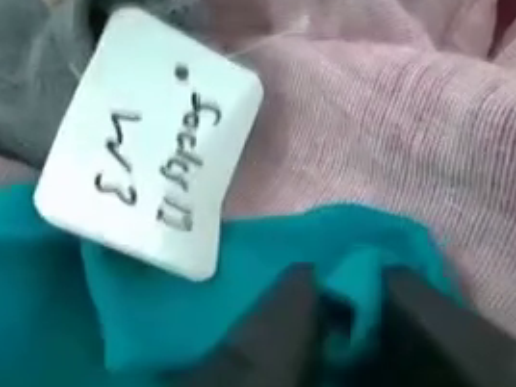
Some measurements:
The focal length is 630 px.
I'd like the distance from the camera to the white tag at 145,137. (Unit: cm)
about 11.3 cm

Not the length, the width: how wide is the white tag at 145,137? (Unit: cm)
about 3.1 cm

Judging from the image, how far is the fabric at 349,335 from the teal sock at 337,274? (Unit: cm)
about 1.1 cm

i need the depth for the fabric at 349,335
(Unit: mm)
about 95 mm

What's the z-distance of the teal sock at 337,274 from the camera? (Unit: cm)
about 10.3 cm

